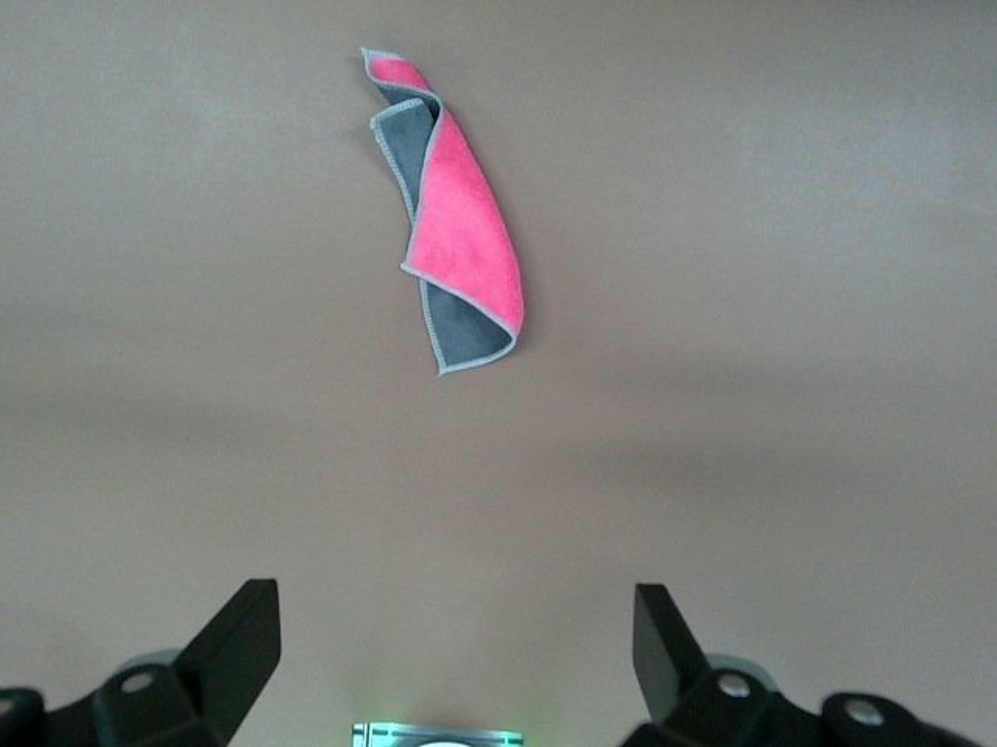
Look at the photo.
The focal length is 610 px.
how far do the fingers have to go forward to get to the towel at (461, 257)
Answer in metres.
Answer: Around 0.385m to go.
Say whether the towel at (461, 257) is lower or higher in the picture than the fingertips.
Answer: The towel at (461, 257) is higher in the picture.
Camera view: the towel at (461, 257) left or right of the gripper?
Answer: Should be left.
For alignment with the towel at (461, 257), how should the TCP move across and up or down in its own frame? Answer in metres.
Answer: It's 0.021m left and 0.120m up.
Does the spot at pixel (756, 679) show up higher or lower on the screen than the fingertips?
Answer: In the frame, the spot at pixel (756, 679) appears lower than the fingertips.
